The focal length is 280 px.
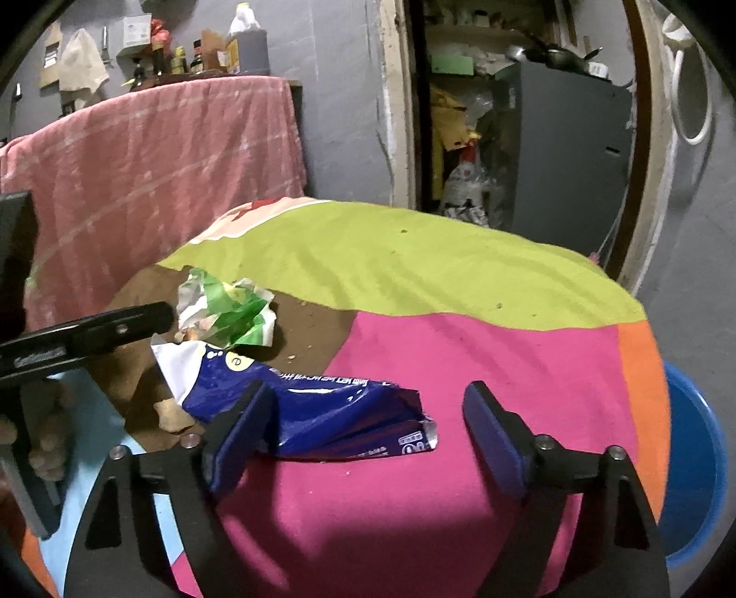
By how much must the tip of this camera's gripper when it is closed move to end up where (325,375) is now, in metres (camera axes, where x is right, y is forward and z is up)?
(-0.022, 0.019, -0.001)

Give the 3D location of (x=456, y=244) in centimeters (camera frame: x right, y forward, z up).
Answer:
(7.8, 22.8, 5.2)

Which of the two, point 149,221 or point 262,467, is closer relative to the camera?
point 262,467

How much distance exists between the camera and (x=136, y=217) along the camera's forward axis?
0.265 m

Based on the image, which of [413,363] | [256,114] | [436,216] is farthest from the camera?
[256,114]

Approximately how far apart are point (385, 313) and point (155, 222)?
1.124 ft

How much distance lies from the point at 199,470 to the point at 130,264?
35.7 centimetres

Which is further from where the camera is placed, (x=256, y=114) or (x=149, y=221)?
(x=256, y=114)

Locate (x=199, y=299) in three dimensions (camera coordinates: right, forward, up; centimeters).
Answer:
(-11.2, 16.9, 0.5)

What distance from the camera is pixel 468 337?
150 millimetres

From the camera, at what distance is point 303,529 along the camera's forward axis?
0.268 feet

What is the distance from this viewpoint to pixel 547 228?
2.915ft

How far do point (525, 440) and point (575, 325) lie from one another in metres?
0.106

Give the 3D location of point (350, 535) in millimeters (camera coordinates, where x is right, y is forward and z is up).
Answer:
(-5, 80, -86)

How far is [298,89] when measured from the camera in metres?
0.533

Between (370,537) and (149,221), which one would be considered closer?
(370,537)

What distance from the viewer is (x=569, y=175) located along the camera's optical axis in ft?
2.411

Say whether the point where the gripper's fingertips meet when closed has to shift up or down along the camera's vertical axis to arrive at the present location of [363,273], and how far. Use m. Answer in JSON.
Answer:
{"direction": "up", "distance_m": 0.061}

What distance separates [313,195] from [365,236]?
53.6cm

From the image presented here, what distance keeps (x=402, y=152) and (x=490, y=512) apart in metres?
0.683

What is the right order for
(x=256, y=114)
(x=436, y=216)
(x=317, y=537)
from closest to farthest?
(x=317, y=537)
(x=436, y=216)
(x=256, y=114)

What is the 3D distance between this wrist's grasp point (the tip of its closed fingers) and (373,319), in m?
0.056

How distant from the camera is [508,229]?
0.991 m

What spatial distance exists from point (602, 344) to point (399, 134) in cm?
62.3

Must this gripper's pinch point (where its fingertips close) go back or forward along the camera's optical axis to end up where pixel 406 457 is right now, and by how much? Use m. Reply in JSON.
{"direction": "back", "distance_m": 0.023}

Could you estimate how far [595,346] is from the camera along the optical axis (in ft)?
0.387

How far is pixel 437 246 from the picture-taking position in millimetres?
230
